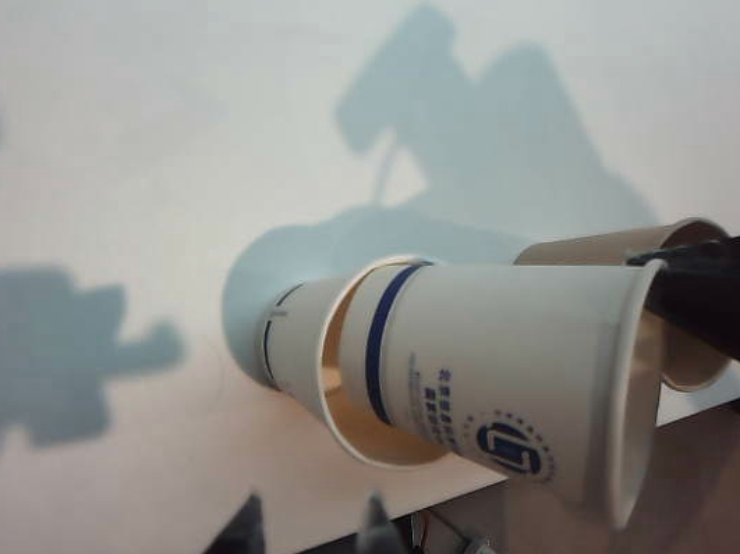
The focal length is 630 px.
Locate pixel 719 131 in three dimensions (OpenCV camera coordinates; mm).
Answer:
(237, -99, 428)

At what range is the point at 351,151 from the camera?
0.977ft

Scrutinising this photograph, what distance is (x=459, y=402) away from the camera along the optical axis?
0.168 metres

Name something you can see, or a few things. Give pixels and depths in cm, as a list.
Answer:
- tilted cup (503, 386): 15.7 cm
- standing cup (300, 351): 22.3 cm

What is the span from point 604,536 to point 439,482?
1.388 meters

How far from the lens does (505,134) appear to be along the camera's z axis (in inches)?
13.41

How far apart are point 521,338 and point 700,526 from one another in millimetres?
1882

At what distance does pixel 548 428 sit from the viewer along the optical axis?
0.148 metres

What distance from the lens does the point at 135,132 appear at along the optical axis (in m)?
0.252

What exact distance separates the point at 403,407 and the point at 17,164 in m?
0.167

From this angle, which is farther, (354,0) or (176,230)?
(354,0)

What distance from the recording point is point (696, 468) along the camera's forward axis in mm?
1679

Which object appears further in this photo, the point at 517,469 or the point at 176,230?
the point at 176,230

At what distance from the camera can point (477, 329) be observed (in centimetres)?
16.8

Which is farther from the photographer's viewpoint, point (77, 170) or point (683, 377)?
point (683, 377)

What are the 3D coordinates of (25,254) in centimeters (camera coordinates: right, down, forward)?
(-12.7, -0.9, 23.7)

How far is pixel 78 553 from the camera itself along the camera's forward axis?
9.92 inches

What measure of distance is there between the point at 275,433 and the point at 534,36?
250mm
